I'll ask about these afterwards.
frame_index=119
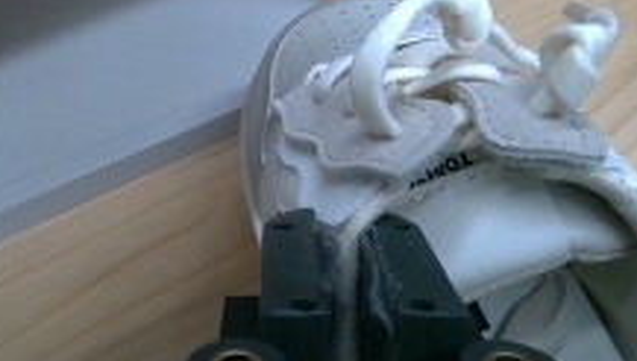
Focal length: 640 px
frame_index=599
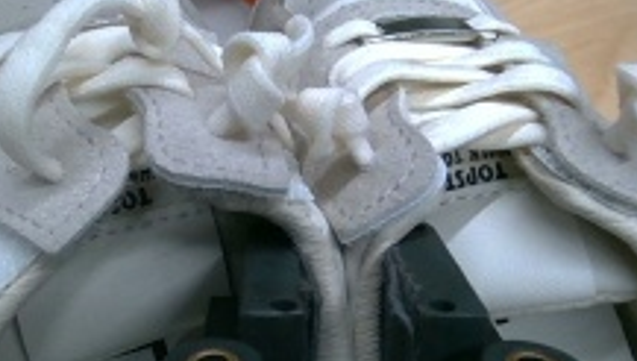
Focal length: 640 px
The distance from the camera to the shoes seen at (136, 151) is 9.4 centimeters.
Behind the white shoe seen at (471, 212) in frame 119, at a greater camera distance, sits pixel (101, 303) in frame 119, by 7.3 centimeters.
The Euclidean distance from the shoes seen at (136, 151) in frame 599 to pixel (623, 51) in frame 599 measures 27.1 centimeters.
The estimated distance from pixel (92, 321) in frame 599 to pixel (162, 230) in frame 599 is 1.8 centimeters.
